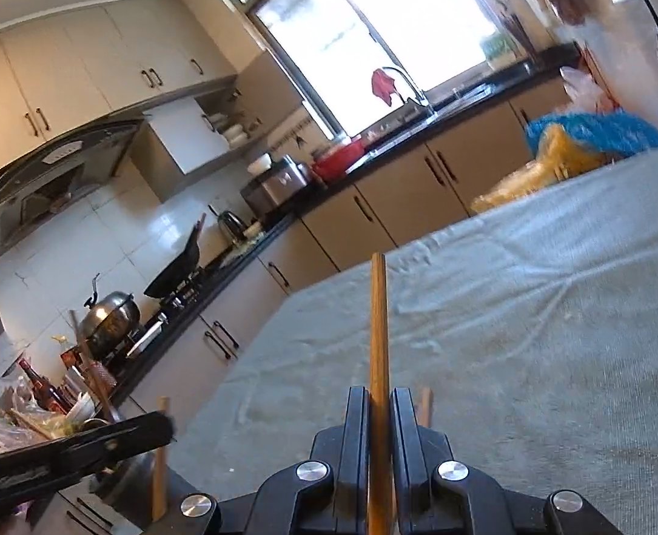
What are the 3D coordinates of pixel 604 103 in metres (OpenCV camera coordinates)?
(0.772, -0.506, 0.785)

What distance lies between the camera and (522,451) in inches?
6.57

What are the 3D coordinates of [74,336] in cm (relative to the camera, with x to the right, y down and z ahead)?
(-111.6, 26.5, 131.9)

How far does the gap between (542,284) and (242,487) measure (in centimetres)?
32.7

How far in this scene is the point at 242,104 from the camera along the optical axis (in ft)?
7.183

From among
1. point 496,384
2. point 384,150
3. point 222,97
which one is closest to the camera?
point 496,384

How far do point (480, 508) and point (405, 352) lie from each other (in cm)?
27.5

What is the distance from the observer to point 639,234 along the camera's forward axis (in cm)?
23.3

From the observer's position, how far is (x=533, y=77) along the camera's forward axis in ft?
3.371

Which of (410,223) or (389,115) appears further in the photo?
(389,115)

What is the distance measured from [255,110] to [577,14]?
1.943 meters

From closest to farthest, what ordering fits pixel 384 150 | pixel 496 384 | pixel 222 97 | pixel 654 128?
1. pixel 496 384
2. pixel 654 128
3. pixel 384 150
4. pixel 222 97

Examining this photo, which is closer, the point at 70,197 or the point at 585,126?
the point at 585,126

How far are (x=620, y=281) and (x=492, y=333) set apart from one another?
0.112m

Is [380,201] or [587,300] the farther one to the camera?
[380,201]

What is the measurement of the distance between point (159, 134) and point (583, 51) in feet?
5.988

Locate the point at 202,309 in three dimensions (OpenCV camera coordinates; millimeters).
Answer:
(-454, 140, 1270)

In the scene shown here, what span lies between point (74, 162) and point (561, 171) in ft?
5.269

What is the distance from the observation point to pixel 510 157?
48.13 inches

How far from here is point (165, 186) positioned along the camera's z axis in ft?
5.896

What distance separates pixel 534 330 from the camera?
0.785ft

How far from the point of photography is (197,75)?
72.11 inches

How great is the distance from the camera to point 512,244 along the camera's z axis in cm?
36.4
